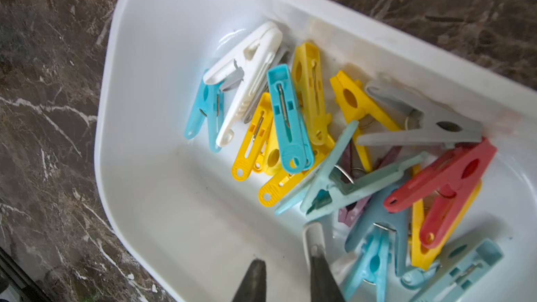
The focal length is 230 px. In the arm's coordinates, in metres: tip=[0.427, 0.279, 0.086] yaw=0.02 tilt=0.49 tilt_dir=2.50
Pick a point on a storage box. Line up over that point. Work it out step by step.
Storage box: pixel (172, 220)
Spot straight below the gripper: (318, 220)
Gap right in the picture ~ -0.105 m
Gap up in the picture ~ -0.017 m
Picture right, in the arm's axes = (cos(yaw), sin(yaw)) = (cos(0.02), sin(0.02)) = (1.000, 0.020)
Picture up, in the arm's axes = (-sin(yaw), cos(yaw)) = (-0.020, 1.000)
Move = gap right * picture right + gap up * picture up = -0.105 * (1.000, 0.020) + (-0.017) * (-0.020, 1.000) = (-0.105, -0.019) m
New position = tip + move = (0.427, 0.279) + (-0.105, -0.019) = (0.322, 0.260) m
Distance to move = sqrt((-0.105)**2 + (-0.019)**2) = 0.107 m
Lined up before moving (within 0.02 m)? 0.107 >= 0.02, so no
